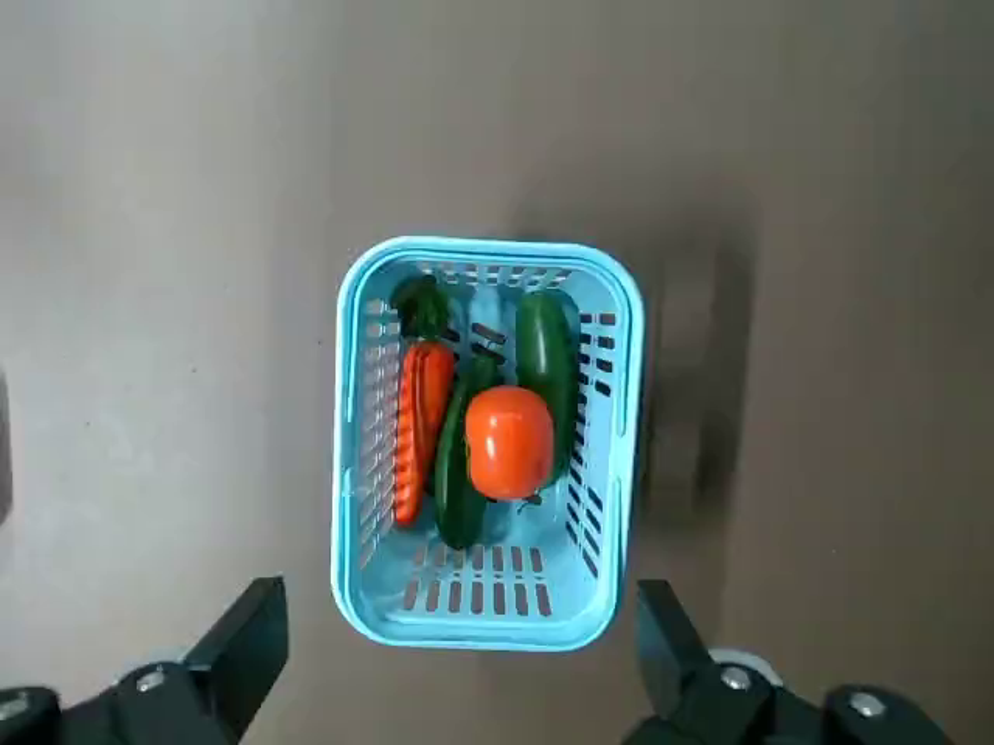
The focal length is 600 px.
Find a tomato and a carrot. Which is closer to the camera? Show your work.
Tomato: pixel (508, 440), depth ≈ 44.6 cm
Carrot: pixel (421, 416), depth ≈ 50.8 cm
Depths: 44.6 < 50.8
Closer: tomato
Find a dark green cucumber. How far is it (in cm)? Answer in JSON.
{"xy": [545, 354], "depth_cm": 50.4}
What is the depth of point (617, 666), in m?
0.579
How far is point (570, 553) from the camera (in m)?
0.499
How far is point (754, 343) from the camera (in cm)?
54.9
